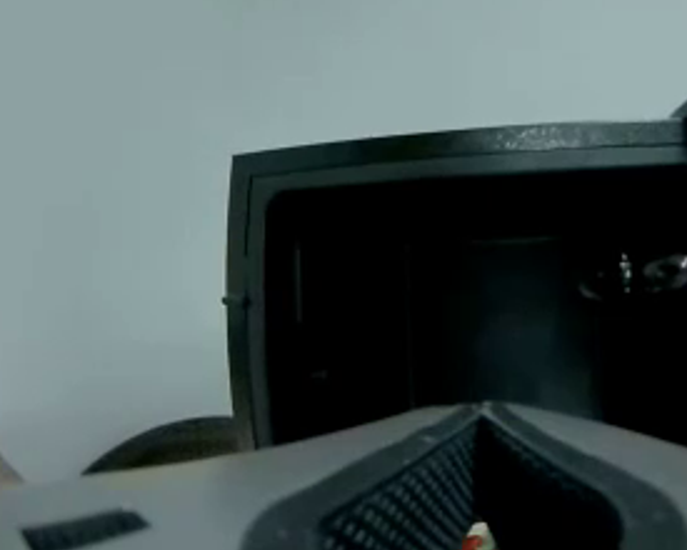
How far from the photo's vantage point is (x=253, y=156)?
0.978ft

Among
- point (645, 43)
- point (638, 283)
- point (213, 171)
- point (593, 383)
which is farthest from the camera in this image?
point (213, 171)

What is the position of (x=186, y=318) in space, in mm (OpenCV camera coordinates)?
(-394, 112, 993)

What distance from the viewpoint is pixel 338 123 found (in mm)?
946

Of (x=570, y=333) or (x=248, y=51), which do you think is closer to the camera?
(x=570, y=333)

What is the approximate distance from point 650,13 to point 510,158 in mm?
827

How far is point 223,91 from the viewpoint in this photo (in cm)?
105.6

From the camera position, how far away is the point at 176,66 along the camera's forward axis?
92.8 centimetres

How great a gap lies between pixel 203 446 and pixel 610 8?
4.437ft

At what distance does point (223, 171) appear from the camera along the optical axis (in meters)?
1.08

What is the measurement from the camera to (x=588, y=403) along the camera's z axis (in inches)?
17.32

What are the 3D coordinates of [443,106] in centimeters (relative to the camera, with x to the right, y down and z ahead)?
(21.6, -39.5, 80.9)

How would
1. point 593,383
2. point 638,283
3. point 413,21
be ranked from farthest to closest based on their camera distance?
point 413,21 > point 593,383 > point 638,283

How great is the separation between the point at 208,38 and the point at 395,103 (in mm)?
590

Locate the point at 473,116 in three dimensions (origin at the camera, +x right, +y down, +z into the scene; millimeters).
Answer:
(279, -362, 774)

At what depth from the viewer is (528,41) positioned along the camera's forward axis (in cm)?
69.4

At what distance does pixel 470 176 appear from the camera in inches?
8.98

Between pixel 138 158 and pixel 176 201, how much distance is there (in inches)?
5.39

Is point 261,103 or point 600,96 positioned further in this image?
point 261,103

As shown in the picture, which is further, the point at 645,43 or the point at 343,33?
the point at 343,33

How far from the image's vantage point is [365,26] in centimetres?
90.7

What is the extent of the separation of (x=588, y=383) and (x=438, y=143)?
0.41 m

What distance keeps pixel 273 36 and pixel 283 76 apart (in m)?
0.16
